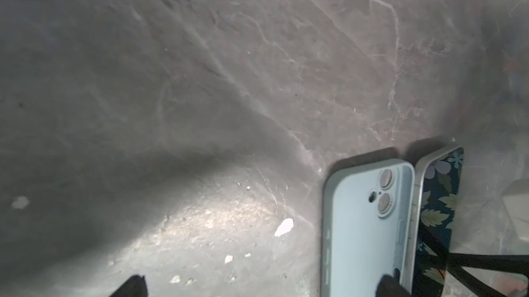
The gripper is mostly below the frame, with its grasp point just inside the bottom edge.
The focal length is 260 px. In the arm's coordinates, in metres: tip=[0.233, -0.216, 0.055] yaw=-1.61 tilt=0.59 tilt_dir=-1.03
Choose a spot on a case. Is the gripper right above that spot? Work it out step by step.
Case: pixel (362, 249)
Where the gripper would land: (215, 233)
Gap right in the picture ~ 0.112 m
Gap up in the picture ~ -0.041 m
Picture right, in the arm's axes = (cos(yaw), sin(yaw)) = (cos(-1.61), sin(-1.61)) = (-0.039, -0.999)
Picture up, in the arm's axes = (-sin(yaw), cos(yaw)) = (0.999, -0.039)
Move = gap right * picture right + gap up * picture up = 0.112 * (-0.039, -0.999) + (-0.041) * (0.999, -0.039) = (-0.045, -0.110) m
New position = tip + move = (0.233, -0.216) + (-0.045, -0.110) = (0.188, -0.326) m
Distance to move = sqrt((-0.045)**2 + (-0.110)**2) = 0.119 m
Lined up (within 0.02 m)? 0.119 >= 0.02, so no
